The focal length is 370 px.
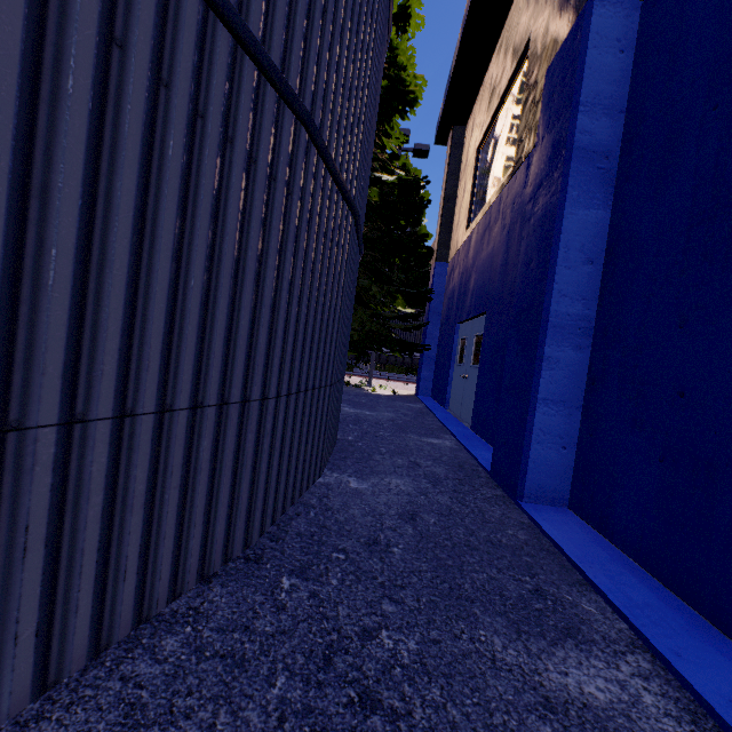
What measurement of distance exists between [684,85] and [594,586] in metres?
3.79

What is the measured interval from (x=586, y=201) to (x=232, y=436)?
389 cm

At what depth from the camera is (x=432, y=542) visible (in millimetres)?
2746

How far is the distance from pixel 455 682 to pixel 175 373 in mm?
1811

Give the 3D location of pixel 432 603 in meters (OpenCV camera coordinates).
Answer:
(0.38, 1.33, 2.05)

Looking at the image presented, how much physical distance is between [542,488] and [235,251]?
358 cm

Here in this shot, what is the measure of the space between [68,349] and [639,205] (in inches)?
163

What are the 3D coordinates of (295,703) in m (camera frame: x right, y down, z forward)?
(-0.26, 1.27, 1.38)

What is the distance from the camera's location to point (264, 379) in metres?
2.29

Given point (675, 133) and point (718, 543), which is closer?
point (718, 543)

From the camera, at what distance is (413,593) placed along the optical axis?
212 centimetres

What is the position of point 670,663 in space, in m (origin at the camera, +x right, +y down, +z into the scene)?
(1.47, 1.44, 1.77)

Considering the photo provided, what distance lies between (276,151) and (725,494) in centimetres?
327

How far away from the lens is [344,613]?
1886mm

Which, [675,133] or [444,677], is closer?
[444,677]

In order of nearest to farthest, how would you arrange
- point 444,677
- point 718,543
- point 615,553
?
point 444,677, point 718,543, point 615,553

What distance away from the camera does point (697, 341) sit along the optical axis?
244cm

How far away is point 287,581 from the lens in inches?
82.0

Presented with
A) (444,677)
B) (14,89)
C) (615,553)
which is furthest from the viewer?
(615,553)

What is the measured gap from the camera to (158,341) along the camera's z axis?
5.07ft

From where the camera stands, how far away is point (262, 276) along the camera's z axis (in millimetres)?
2141

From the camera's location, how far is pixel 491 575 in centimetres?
240

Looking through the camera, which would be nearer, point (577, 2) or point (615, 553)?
point (615, 553)
